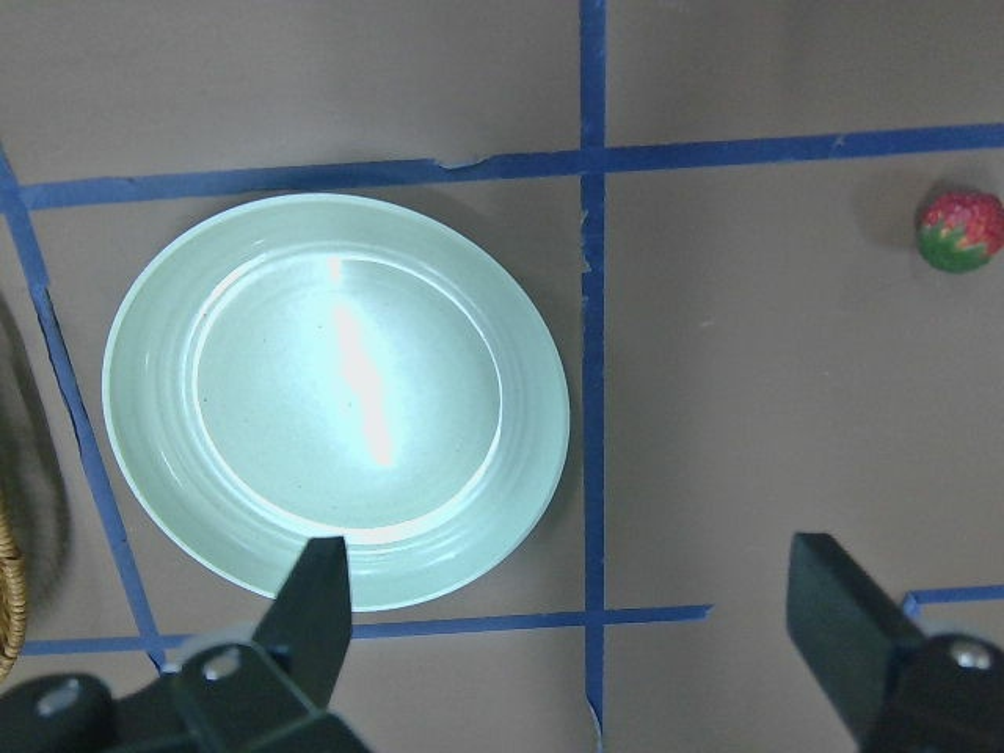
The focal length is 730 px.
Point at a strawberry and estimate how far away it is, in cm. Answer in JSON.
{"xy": [960, 231], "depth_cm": 28.5}
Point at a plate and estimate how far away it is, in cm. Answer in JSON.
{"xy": [534, 455], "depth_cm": 33.1}
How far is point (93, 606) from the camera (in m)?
0.38
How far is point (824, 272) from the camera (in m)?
0.32
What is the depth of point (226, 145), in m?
0.29
